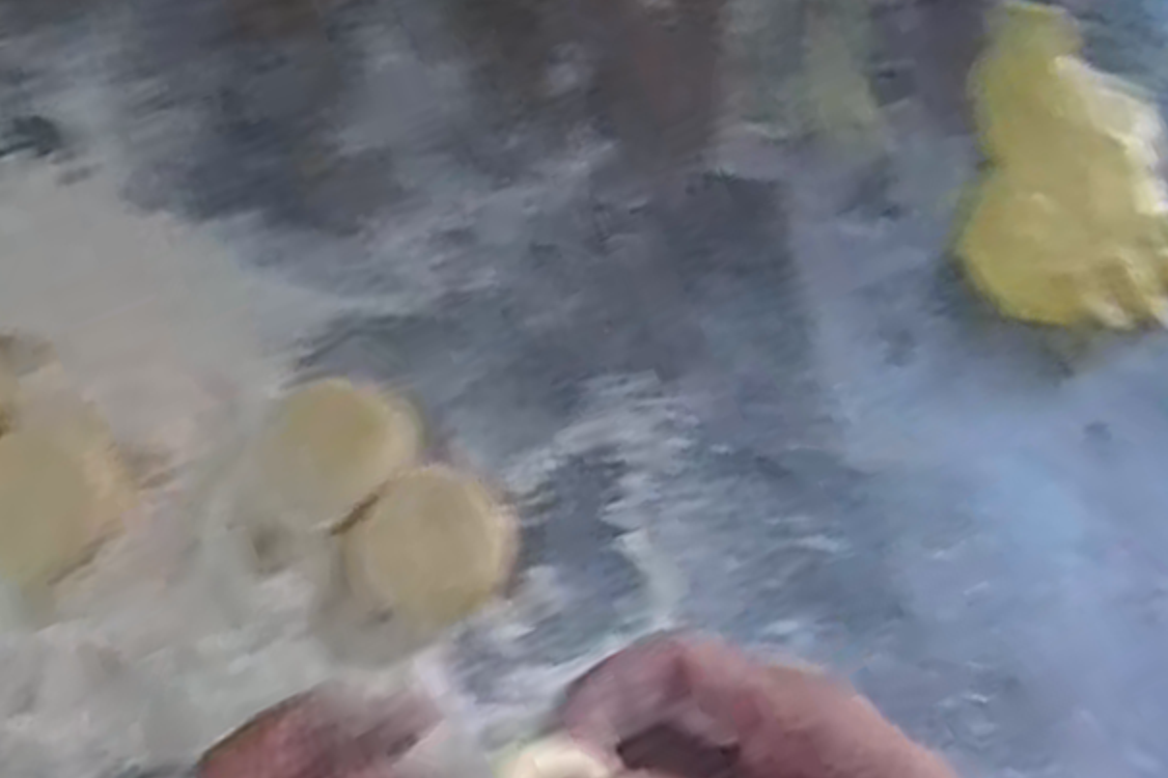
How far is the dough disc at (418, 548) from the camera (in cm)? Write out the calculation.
Opposite edges: (487, 483), (378, 611)
Actual size ~ 4.9 cm
Apparent size = sqrt((487 - 378)**2 + (611 - 483)**2) = 168 px
Focal length ~ 1520 px
Depth = focal length * actual size / apparent size = 1520 * 4.9 / 168 = 44.3 cm
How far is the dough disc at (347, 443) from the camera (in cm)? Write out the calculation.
Opposite edges: (251, 452), (421, 452)
Actual size ~ 5.1 cm
Apparent size = 421 - 251 = 170 px
Depth = focal length * actual size / apparent size = 1520 * 5.1 / 170 = 45.6 cm
